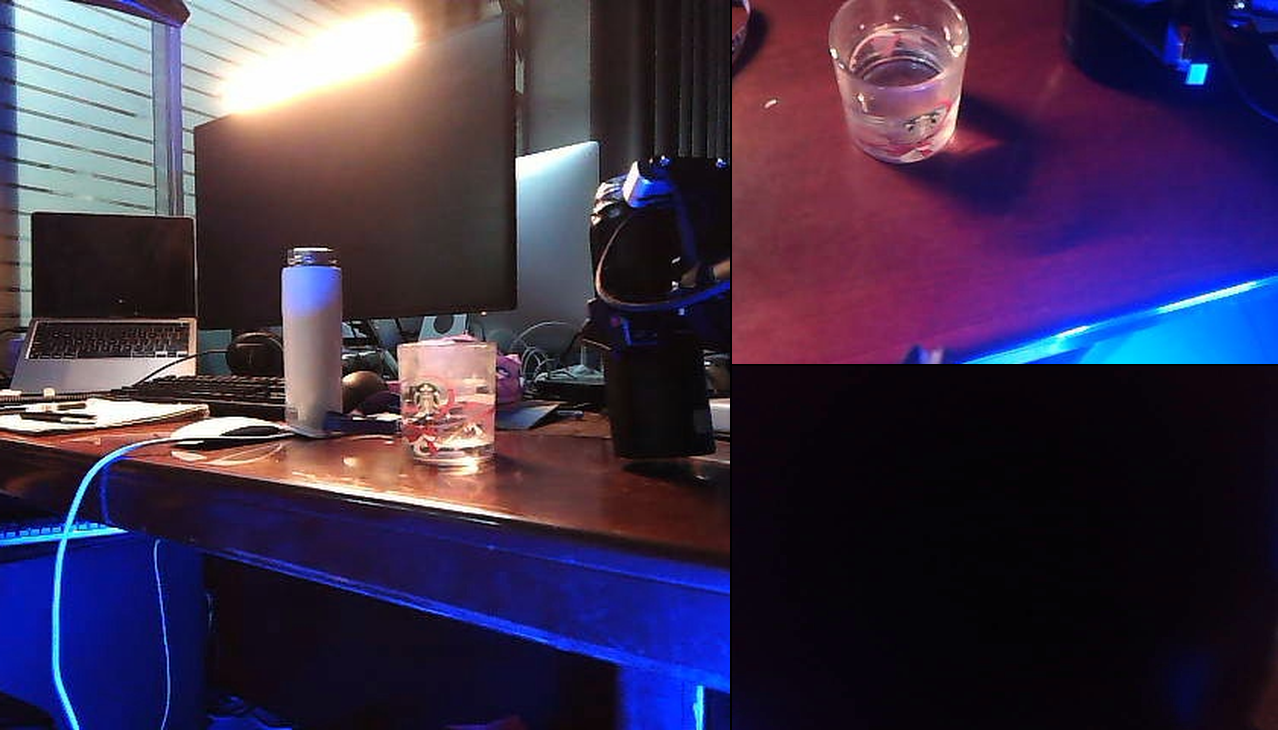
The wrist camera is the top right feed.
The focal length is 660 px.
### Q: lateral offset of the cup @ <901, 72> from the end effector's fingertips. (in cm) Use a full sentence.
The horizontal offset in the image from the tool tip to the cup @ <901, 72> is 5.4 centimetres to the left.

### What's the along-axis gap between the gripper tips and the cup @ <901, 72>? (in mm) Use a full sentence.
Looking down the gripper's axis, the fingertips are behind the cup @ <901, 72> by 319 millimetres.

